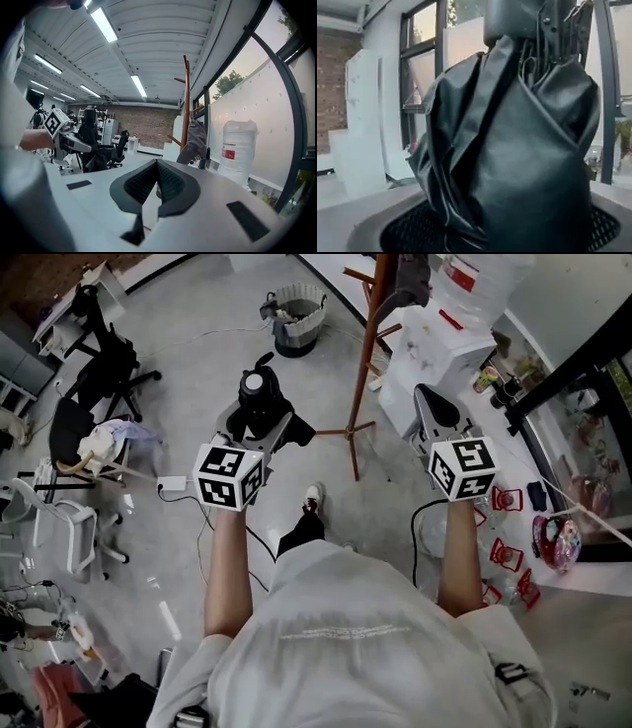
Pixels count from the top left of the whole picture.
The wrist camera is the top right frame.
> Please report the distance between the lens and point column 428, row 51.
It's about 2.17m away.
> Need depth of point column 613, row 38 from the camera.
I'd estimate 0.85m.
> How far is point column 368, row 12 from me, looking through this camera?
It's 2.46m away.
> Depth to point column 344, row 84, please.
It's roughly 2.77m from the lens.
